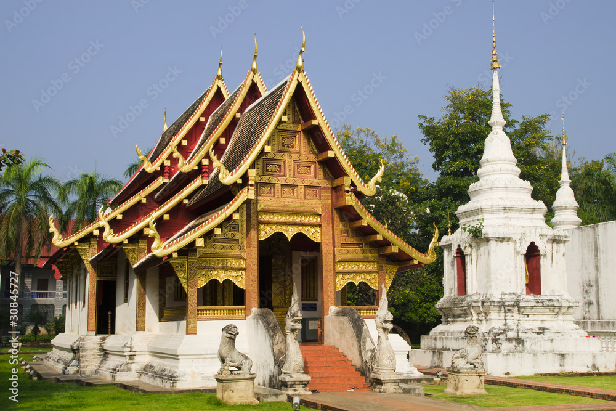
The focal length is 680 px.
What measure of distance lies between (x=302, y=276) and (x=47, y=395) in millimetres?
6243

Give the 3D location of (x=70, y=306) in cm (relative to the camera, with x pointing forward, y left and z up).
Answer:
(2316, 814, -346)

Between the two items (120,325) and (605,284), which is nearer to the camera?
(120,325)

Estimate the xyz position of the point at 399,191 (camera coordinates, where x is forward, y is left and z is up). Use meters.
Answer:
(32.03, -4.34, 0.64)

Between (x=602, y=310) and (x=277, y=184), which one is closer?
(x=277, y=184)

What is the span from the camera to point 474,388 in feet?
40.0

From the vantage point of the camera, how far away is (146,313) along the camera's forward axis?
15.2 m

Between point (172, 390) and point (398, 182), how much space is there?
81.7ft

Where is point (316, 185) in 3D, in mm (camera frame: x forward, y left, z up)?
(14203, -175, 427)

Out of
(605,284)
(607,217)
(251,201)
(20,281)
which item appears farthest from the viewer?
(20,281)

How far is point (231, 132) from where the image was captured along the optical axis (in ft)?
55.4

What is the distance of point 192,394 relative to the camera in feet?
38.9

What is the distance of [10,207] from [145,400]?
18519 millimetres

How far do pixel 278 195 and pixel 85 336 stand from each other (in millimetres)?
7720

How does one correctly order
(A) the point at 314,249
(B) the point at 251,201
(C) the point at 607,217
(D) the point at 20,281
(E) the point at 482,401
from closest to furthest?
(E) the point at 482,401 < (B) the point at 251,201 < (A) the point at 314,249 < (C) the point at 607,217 < (D) the point at 20,281

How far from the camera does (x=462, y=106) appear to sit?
3484 centimetres

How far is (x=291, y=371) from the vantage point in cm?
1155

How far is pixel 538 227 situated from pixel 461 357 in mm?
6823

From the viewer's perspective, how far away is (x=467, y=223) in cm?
1864

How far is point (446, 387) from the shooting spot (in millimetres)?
13258

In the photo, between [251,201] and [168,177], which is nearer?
[251,201]

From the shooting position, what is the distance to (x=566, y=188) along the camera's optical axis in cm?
2495

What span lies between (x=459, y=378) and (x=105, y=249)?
9.26 m
